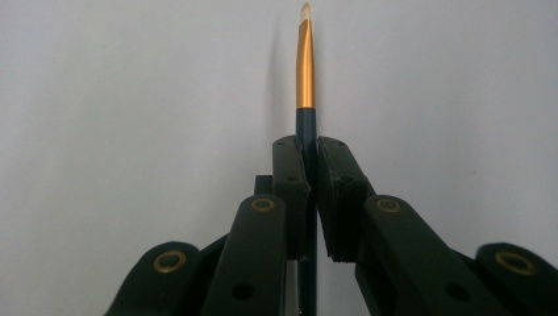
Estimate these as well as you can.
Query: Taking depth into account, what's the distance between the spot at (116, 165) and the spot at (388, 271)? Give it in cm. Roughly is fine. Number only.
Result: 11
Query: How far does the camera sit from the spot at (96, 252)? Give it in cm. Roughly is fine. Number only.
Result: 12
Query: Using depth, how far is the spot at (384, 171) from the spot at (96, 252)? Give it in cm. Roughly is fine. Number only.
Result: 12
Query: Please identify which of the spot at (466, 183) and the spot at (388, 271) is nearest the camera.
Result: spot at (388, 271)
Query: What's the camera depth reading for the spot at (116, 165)? Give it in cm. Roughly is fine. Number only.
Result: 12
Query: For this image, determine the depth of the spot at (191, 113). Give it in cm. Roughly is fine. Number only.
Result: 13
Query: Estimate the distance that separates the spot at (191, 113) and the spot at (466, 183). Give it in cm. Roughly is fine. Number only.
Result: 12
Query: I'm checking: the spot at (61, 294) further than 21 cm from the camera? Write 1 for yes and 0 for no.
Result: 0
